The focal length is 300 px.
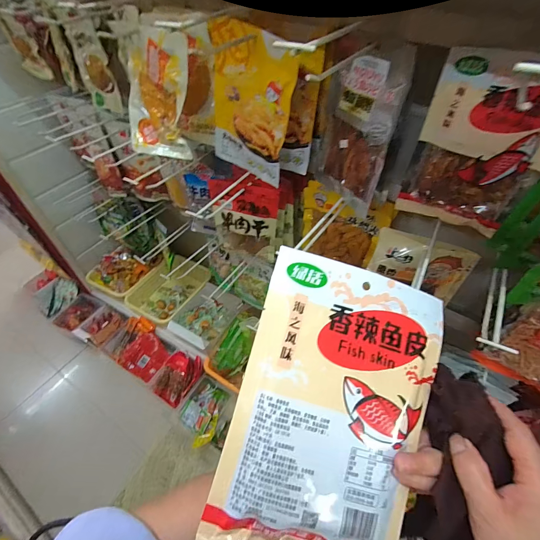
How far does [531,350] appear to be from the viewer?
55.4cm

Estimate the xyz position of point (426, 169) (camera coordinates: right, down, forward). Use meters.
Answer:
(0.260, -0.167, 0.500)

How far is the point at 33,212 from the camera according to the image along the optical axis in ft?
3.955

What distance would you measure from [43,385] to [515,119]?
73.60 inches

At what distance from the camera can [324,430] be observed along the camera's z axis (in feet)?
0.811

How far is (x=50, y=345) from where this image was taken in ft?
4.779

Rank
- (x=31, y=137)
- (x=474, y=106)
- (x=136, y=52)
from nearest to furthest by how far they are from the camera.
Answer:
(x=474, y=106), (x=136, y=52), (x=31, y=137)

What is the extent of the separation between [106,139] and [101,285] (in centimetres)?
76.5

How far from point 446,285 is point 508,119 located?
309 mm

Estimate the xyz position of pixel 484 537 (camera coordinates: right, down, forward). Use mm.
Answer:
(156, 195, 220)

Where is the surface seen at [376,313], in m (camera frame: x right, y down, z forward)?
(0.098, 0.040, 0.279)

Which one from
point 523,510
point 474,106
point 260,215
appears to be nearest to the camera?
point 523,510

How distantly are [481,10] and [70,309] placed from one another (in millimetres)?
1799

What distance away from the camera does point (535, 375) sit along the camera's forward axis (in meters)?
0.582

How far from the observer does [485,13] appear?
19.56 inches

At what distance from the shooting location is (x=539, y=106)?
0.373 m

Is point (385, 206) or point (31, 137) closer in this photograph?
point (385, 206)

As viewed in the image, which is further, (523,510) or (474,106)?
(474,106)

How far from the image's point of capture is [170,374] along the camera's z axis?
1.269 metres

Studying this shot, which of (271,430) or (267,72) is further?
(267,72)

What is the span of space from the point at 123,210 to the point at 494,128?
1.184 metres

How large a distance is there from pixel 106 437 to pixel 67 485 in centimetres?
22.1

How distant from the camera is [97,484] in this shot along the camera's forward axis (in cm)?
141.3
